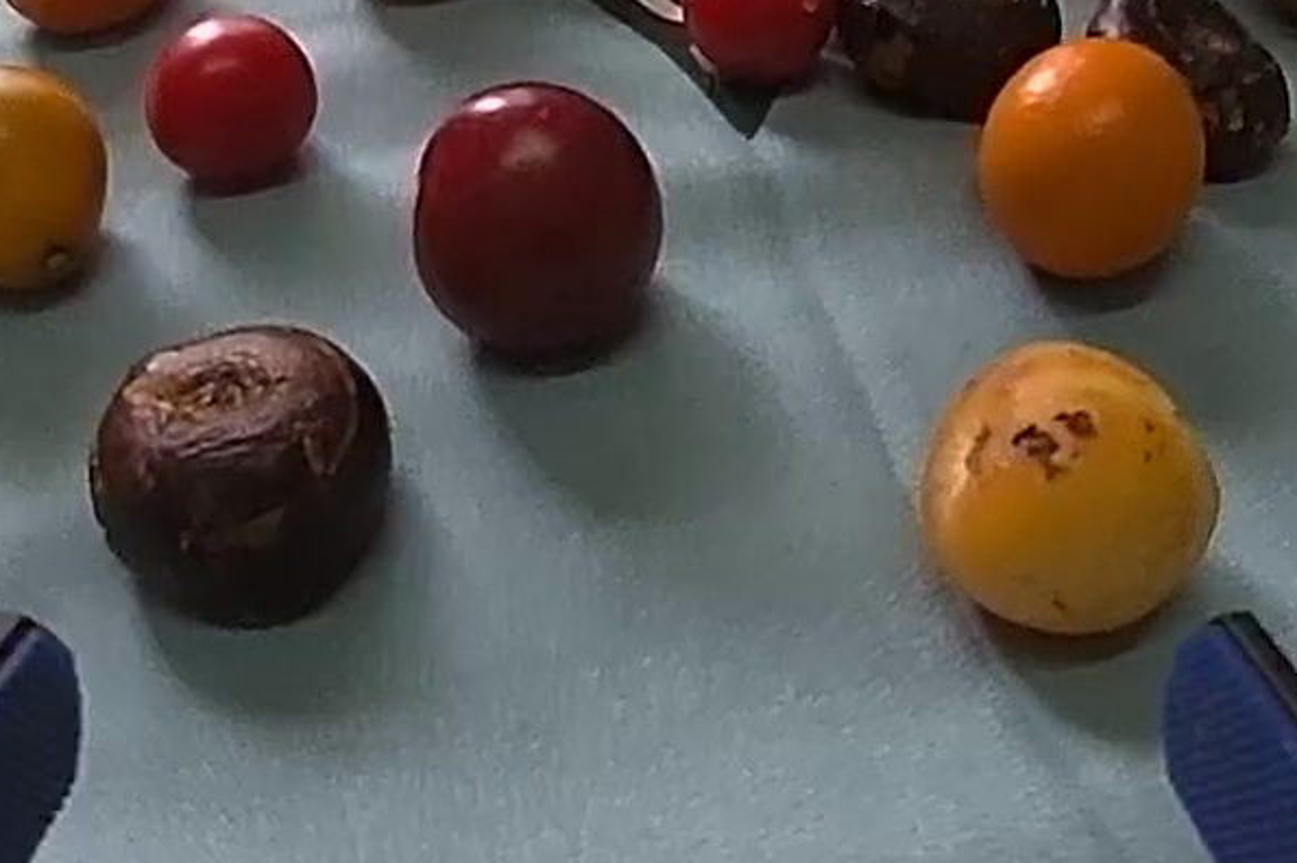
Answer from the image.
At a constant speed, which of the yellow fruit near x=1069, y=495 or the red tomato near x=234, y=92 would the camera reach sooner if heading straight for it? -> the yellow fruit
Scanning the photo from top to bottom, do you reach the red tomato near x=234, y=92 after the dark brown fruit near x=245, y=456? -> no
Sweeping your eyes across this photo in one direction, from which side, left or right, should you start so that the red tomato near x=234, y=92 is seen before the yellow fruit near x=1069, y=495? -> left
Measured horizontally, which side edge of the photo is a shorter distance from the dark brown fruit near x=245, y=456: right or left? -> left
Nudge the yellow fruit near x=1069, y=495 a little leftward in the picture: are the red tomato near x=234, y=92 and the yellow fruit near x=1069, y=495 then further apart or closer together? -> closer together
